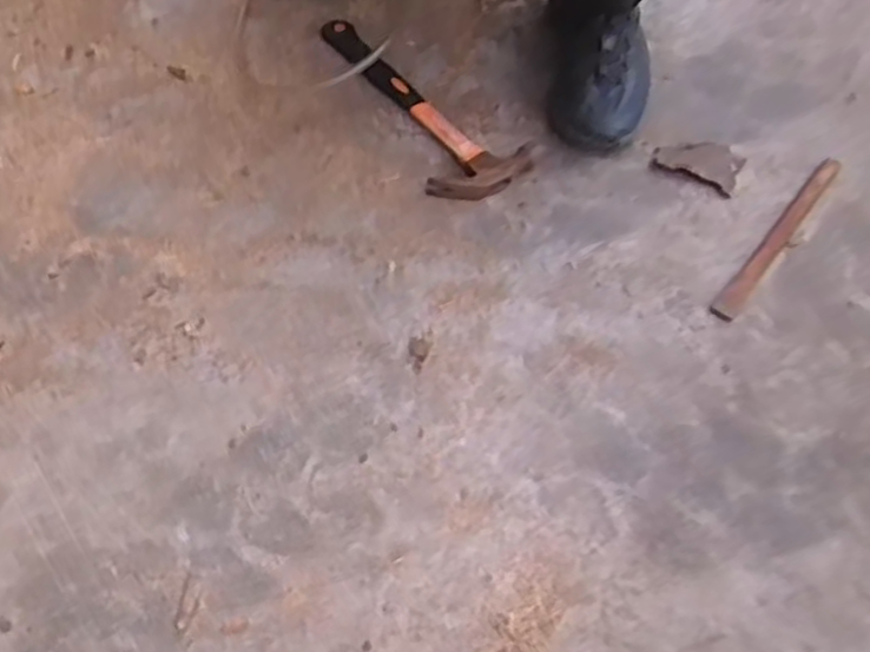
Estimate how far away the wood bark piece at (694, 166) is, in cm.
94.4
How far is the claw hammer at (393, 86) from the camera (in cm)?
100.4
